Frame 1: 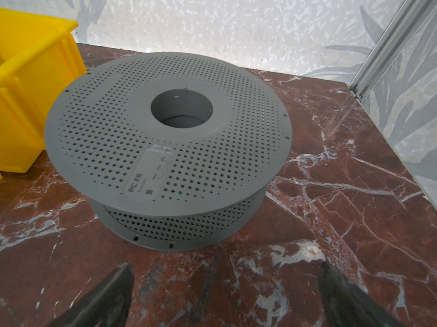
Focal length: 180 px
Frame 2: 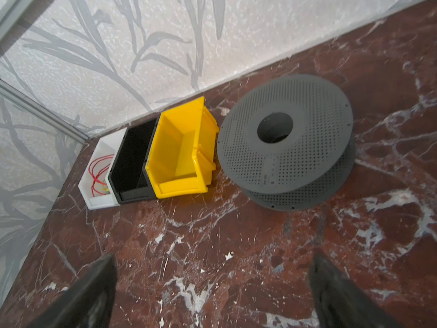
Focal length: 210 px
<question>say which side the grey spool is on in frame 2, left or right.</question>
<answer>Right</answer>
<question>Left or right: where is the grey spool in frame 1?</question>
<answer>Left</answer>
